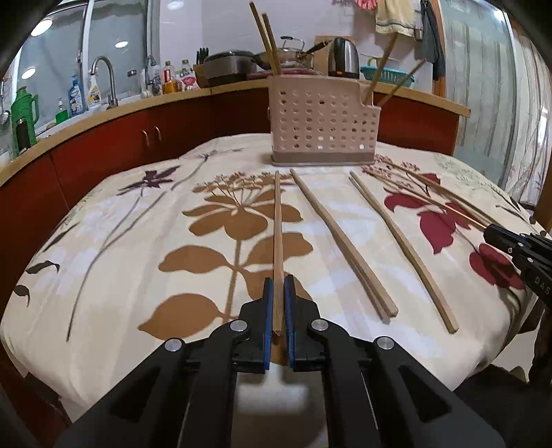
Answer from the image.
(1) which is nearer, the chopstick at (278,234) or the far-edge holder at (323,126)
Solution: chopstick
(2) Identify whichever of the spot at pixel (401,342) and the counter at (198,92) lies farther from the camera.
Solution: counter at (198,92)
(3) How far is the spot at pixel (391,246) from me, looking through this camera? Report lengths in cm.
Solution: 17.0
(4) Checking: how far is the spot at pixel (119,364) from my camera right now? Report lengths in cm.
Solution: 8.5
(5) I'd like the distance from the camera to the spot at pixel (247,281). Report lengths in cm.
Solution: 14.9
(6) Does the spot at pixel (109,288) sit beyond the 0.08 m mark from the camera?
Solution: yes
